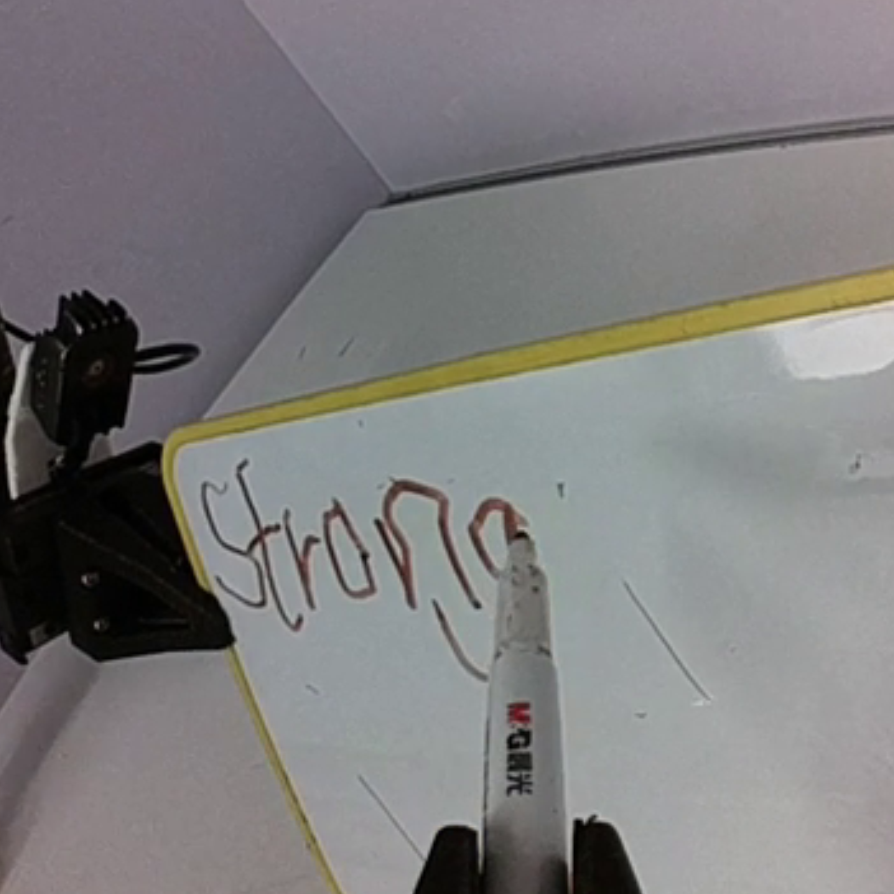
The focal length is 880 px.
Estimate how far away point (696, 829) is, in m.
0.210
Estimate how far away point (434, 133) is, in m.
0.830
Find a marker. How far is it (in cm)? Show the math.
Position in the image: (520, 694)
Endpoints: (485, 775), (564, 775)
Apparent size = 564 - 485 = 79 px
Physical size ≈ 1.0 cm
Distance = focal length × physical size / apparent size = 880 × 1.0 / 79 = 11.1 cm
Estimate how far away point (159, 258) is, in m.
0.755
